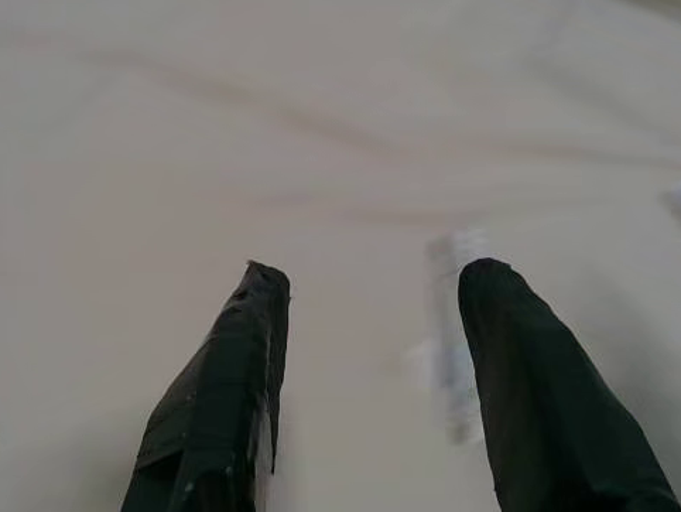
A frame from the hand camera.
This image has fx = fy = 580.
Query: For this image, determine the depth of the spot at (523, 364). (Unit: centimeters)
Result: Roughly 8 centimeters.
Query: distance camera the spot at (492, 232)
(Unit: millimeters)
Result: Roughly 424 millimeters.
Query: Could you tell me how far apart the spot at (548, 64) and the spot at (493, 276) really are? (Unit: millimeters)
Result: Roughly 475 millimeters.
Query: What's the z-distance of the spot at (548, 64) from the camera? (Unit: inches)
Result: Roughly 20 inches.
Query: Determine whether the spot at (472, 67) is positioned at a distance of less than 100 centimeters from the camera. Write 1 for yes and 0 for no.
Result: 1
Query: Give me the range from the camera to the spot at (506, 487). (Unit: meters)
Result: Roughly 0.08 meters.
